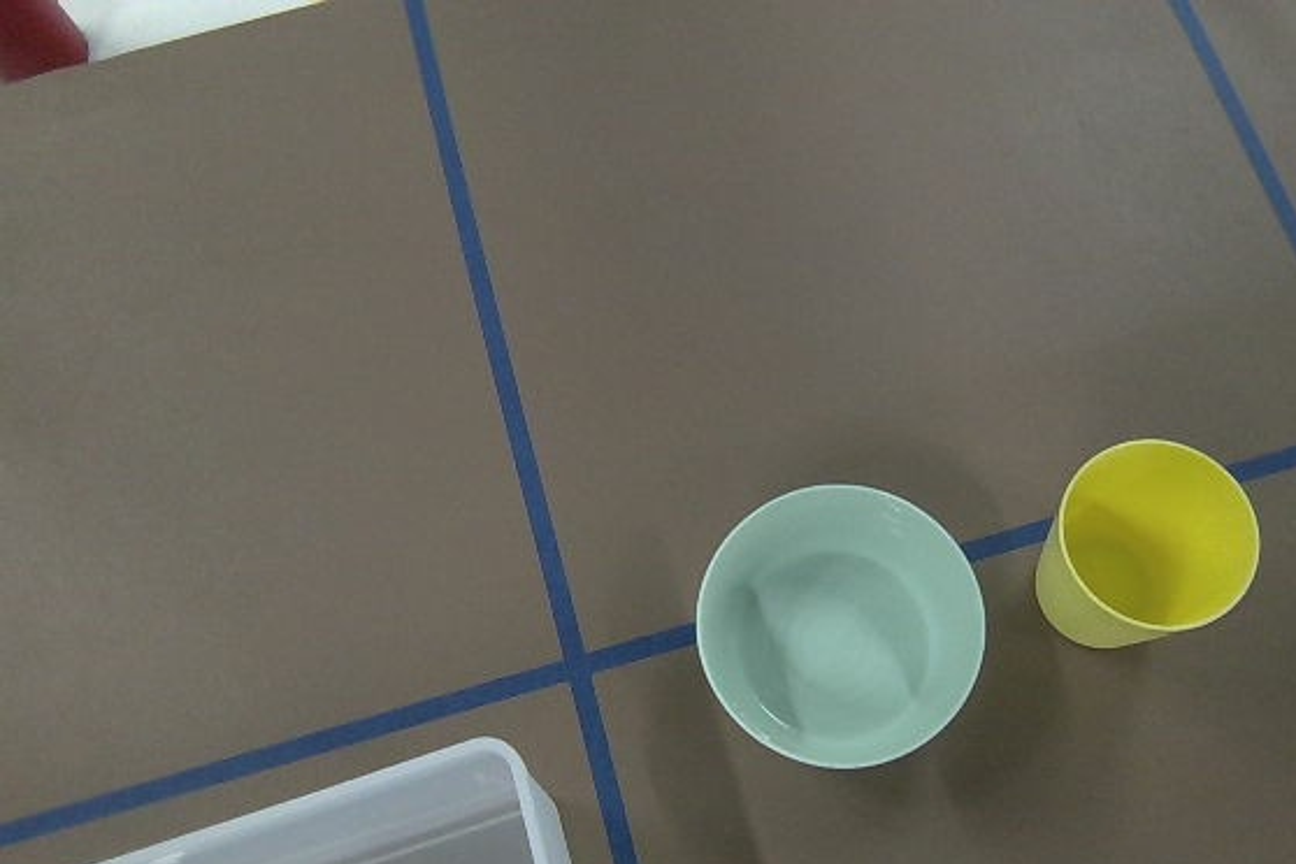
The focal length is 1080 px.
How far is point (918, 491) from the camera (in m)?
0.513
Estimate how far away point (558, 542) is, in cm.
50.8
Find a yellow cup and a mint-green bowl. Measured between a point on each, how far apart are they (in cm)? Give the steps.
Yellow cup: at (1153, 540), depth ≈ 48.5 cm
Mint-green bowl: at (839, 605), depth ≈ 49.7 cm
Difference across the image ≈ 14.3 cm
Depth difference = 49.7 − 48.5 = 1.2 cm
Straight-line distance = √(difference across the image² + depth difference²) = √(14.3² + 1.2²) = 14.4 cm
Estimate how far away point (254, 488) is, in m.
0.518
